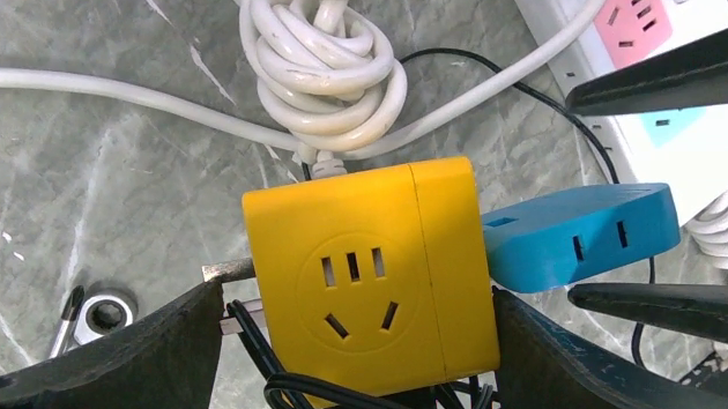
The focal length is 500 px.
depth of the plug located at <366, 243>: 12.4 cm.
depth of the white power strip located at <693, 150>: 24.1 cm.
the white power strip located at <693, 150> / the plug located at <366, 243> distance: 20.0 cm.
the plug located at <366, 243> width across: 5.7 cm.
